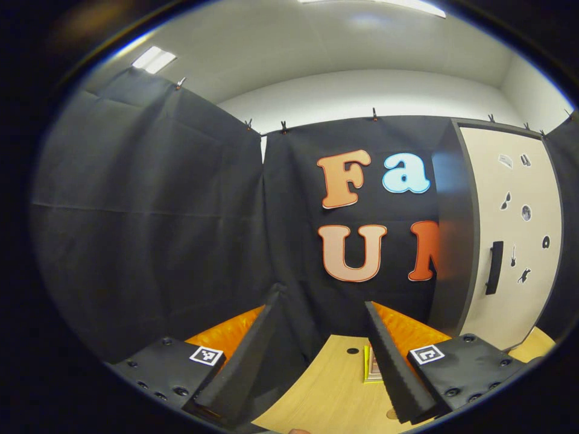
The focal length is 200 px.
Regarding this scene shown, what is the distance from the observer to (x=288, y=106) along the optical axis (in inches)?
51.26

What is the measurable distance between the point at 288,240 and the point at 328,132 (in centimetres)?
72.9

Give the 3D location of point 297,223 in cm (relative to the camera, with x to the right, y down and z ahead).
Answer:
(4.0, 3.9, 104.6)

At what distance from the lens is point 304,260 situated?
1.027 meters

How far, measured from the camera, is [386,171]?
0.820m

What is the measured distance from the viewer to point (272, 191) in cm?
107.9

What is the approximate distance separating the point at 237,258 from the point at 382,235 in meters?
0.677

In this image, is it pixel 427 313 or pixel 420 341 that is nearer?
pixel 420 341

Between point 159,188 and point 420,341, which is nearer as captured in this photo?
point 420,341

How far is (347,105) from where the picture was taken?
1.086 meters

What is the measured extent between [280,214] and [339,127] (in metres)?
0.661

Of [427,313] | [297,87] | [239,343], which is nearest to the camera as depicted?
[239,343]

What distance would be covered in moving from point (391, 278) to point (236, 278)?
0.712m

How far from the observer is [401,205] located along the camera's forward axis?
0.764 m

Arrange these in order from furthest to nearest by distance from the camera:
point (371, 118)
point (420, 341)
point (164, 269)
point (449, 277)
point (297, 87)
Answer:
point (297, 87)
point (371, 118)
point (164, 269)
point (449, 277)
point (420, 341)

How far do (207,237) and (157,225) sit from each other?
0.227 m

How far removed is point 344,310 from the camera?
87.0 centimetres

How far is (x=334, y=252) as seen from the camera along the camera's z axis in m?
0.914

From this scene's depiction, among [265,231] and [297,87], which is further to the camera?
[297,87]

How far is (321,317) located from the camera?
0.949m

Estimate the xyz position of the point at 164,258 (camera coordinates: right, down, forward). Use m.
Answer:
(-0.408, 0.145, 0.517)

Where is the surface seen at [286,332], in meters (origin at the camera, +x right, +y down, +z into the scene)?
(-0.047, 0.773, 0.956)

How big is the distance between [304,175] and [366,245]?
526mm
